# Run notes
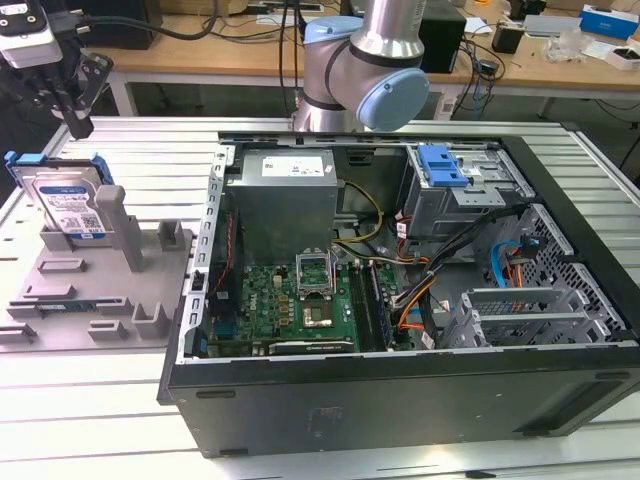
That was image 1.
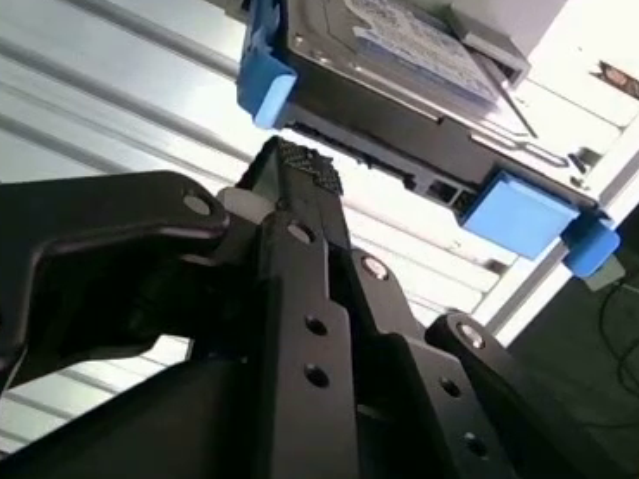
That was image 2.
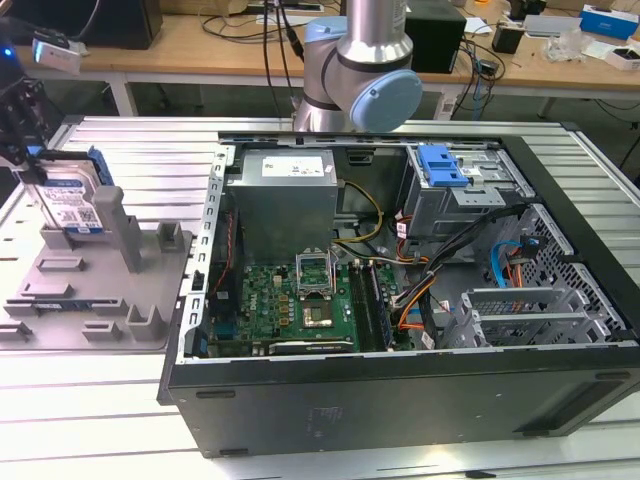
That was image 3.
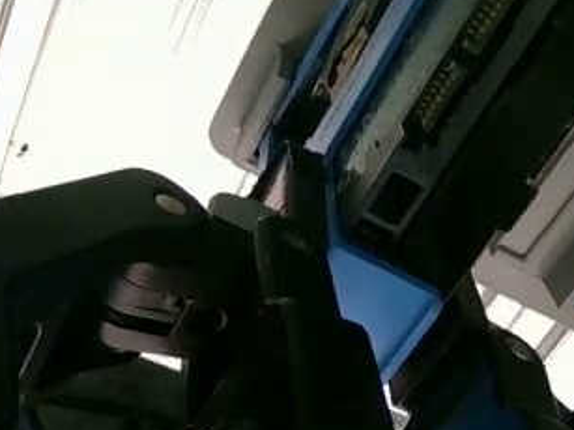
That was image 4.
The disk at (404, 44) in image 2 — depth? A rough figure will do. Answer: 235 mm
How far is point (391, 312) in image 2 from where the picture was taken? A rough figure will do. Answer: 117 mm
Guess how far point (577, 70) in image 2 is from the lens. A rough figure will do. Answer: 349 mm
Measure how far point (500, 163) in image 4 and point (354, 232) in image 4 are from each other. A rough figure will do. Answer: 26 mm
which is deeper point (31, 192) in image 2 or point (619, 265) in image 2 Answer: Point (619, 265) in image 2
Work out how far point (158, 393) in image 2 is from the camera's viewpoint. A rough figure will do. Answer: 79 mm
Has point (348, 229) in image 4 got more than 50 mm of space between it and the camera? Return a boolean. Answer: True
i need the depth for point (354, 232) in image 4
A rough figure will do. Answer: 122 mm
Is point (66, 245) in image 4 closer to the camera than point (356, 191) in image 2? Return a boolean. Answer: True
